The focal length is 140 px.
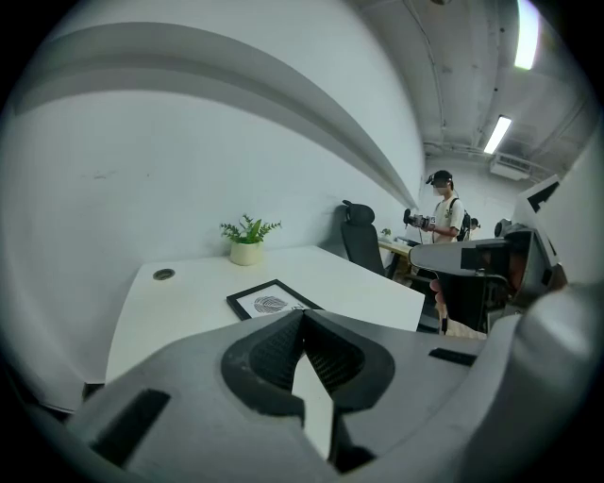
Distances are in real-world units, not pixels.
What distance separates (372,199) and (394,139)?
63.0 centimetres

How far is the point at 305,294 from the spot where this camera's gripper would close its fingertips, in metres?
0.282

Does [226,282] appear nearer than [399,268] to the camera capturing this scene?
Yes

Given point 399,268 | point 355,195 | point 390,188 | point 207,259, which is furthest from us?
point 399,268

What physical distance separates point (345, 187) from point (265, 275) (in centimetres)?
84.1

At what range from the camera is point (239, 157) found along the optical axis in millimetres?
462

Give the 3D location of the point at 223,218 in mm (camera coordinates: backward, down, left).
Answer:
(-494, -81, 300)

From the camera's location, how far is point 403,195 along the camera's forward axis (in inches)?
89.11

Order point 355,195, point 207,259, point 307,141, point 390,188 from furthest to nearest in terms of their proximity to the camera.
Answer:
point 390,188 > point 355,195 > point 307,141 > point 207,259

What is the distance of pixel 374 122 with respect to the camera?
2.393ft

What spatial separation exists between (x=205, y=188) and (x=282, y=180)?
33.0 cm

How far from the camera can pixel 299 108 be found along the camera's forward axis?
0.545 metres

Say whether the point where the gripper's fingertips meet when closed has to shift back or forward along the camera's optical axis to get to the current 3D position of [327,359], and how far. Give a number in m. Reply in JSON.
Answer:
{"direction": "back", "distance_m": 0.040}

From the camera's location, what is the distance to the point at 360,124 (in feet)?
2.066

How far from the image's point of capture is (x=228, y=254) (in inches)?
21.23

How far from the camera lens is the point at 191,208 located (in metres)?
0.406

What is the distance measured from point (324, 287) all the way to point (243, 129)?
0.634 meters

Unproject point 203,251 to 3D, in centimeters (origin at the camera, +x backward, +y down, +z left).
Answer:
(-46.9, 4.4, 37.2)

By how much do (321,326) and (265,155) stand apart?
62.6 cm

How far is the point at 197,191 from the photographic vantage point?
0.405 meters

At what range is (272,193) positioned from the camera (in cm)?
60.5

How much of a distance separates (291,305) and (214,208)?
423 mm

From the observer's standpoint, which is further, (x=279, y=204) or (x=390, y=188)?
(x=390, y=188)

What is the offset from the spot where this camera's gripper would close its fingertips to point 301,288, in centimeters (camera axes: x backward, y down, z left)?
(-29.3, 8.9, 1.1)

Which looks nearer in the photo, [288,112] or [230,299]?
[230,299]

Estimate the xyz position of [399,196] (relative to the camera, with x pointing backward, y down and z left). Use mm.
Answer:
(-2128, -746, -1678)

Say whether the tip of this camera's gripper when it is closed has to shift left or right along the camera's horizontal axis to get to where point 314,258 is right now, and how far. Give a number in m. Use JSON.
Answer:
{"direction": "right", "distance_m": 0.048}
